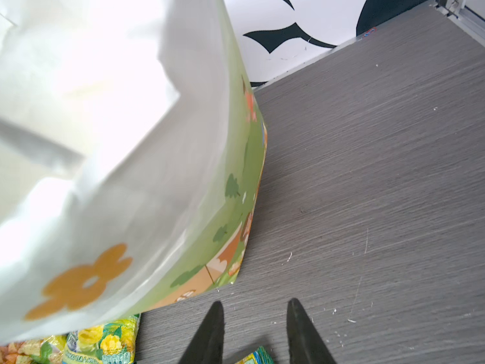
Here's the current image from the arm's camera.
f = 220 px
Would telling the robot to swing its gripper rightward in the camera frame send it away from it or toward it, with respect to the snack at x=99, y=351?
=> away from it
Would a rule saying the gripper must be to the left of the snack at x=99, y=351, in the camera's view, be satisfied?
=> no
